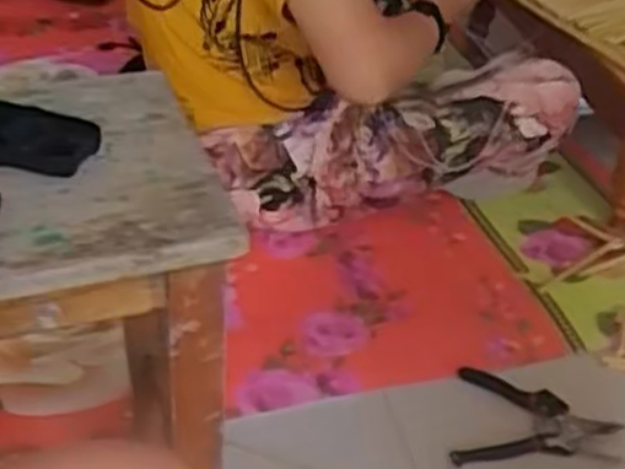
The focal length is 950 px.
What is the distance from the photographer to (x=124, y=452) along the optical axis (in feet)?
1.319

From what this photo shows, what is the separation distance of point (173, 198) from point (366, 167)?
0.674 metres

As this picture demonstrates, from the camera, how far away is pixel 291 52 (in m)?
1.202

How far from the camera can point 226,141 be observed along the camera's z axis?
129.1 centimetres

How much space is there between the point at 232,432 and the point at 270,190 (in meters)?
0.374

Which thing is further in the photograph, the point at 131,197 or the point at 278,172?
the point at 278,172

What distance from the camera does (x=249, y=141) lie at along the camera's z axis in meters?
1.275

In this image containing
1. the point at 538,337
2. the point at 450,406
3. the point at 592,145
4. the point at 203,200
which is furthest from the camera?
the point at 592,145

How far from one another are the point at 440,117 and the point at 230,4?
1.039 feet

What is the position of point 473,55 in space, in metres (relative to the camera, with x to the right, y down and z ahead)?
(0.308, -0.341, 1.841)

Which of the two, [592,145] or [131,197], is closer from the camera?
[131,197]

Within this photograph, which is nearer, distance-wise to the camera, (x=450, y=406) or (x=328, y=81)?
(x=450, y=406)

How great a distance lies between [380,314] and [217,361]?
1.914 feet

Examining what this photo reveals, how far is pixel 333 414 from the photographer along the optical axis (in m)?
1.103

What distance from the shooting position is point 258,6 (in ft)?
3.705

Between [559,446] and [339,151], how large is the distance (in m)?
0.492

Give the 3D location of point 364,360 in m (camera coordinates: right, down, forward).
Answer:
(0.063, 0.155, 1.164)

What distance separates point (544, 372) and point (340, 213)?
1.200 feet

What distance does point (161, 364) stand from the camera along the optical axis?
921 millimetres

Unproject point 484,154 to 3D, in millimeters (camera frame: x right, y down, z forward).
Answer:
(227, -106, 1266)

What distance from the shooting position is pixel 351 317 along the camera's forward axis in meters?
1.217

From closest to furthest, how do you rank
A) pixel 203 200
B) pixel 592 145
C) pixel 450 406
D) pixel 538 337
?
pixel 203 200 < pixel 450 406 < pixel 538 337 < pixel 592 145

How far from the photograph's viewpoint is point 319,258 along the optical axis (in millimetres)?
1343
